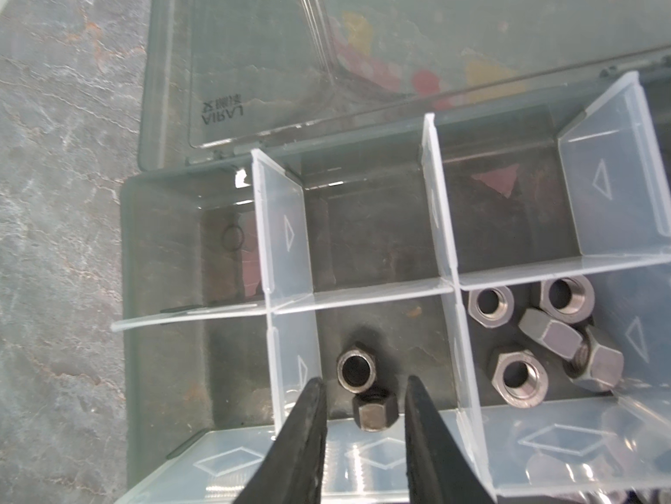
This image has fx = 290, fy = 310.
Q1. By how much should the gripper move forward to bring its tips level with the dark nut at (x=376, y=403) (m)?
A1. The along-axis distance from the fingertips to the dark nut at (x=376, y=403) works out to 0.028 m.

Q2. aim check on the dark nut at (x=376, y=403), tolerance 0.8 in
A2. no

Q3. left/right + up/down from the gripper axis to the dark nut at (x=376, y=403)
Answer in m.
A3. In the gripper's frame, pointing the fingers straight at the dark nut at (x=376, y=403) calls for a shift of 0.007 m right and 0.043 m down.

